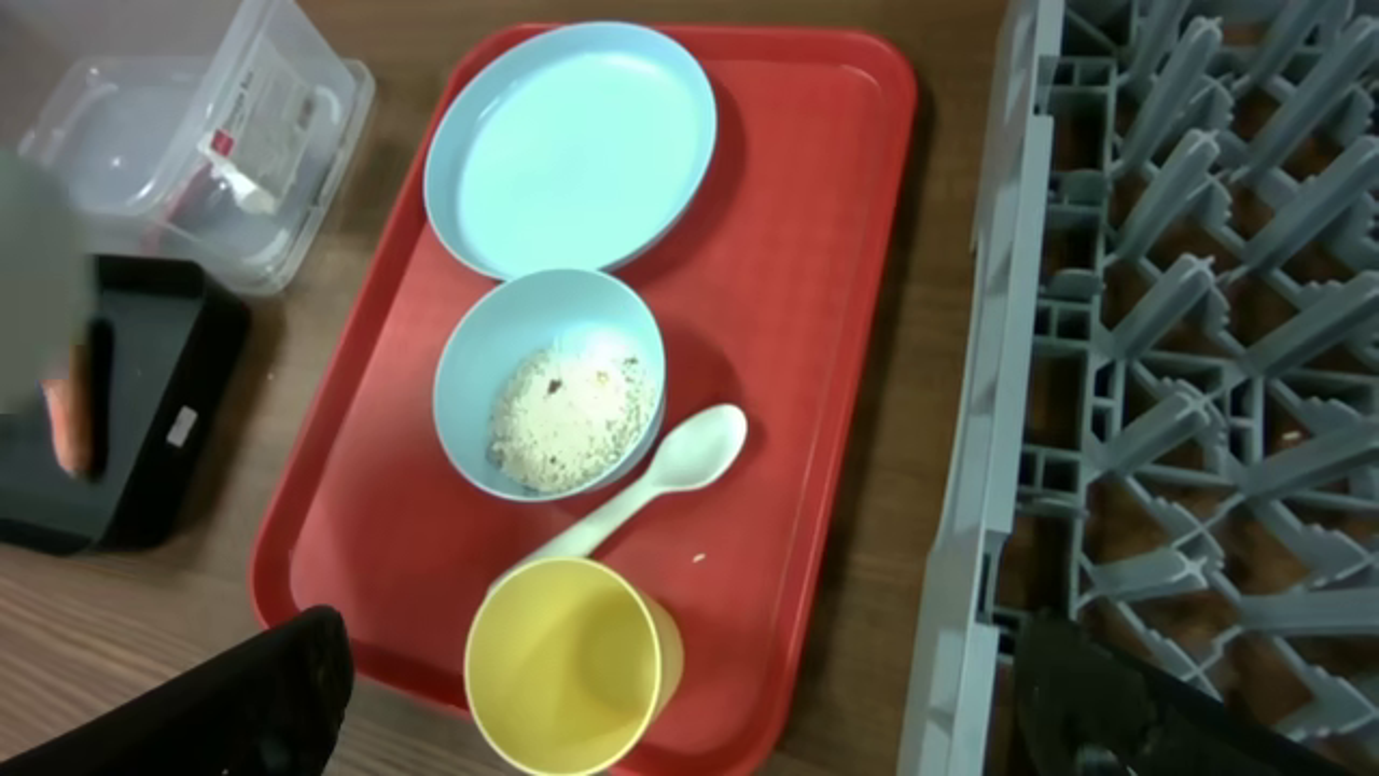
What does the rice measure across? Approx. 8.8 cm.
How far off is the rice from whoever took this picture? Approx. 36.4 cm.
